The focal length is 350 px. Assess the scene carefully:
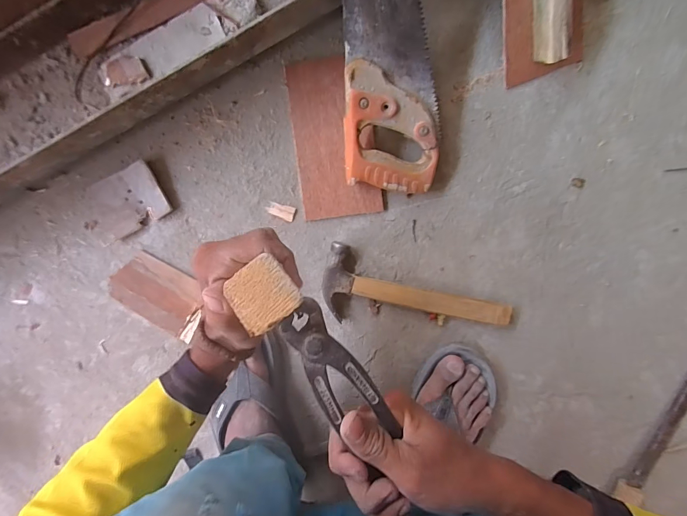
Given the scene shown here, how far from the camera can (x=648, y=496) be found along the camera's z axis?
48.5 cm

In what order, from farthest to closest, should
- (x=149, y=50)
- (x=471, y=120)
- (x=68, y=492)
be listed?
(x=471, y=120)
(x=149, y=50)
(x=68, y=492)

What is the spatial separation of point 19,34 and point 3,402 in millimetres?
488

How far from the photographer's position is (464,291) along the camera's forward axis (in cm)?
47.6

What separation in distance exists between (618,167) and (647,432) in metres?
0.361

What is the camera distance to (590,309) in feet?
1.524

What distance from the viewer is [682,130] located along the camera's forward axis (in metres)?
0.439

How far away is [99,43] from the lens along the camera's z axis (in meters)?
0.402

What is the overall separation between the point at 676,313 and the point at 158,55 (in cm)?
71.1

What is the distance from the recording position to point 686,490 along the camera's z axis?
49.3cm

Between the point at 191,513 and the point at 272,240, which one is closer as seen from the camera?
the point at 191,513

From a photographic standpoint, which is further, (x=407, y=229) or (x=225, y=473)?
(x=407, y=229)

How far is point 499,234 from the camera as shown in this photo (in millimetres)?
463

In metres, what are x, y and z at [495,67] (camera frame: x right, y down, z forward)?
(0.188, -0.236, 0.438)

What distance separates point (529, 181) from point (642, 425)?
0.370 meters

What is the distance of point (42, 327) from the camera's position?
1.612 ft

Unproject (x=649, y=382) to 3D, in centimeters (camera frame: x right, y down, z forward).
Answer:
(41.5, 16.9, 47.8)

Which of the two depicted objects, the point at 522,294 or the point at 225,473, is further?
the point at 522,294

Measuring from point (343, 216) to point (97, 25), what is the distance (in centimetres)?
35.2

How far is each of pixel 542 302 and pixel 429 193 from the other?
0.210 m

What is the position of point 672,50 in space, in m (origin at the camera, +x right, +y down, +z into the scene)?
(0.400, -0.252, 0.429)

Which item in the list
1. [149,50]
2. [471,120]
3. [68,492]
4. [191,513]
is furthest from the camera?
[471,120]

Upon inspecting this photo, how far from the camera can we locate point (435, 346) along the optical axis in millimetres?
483
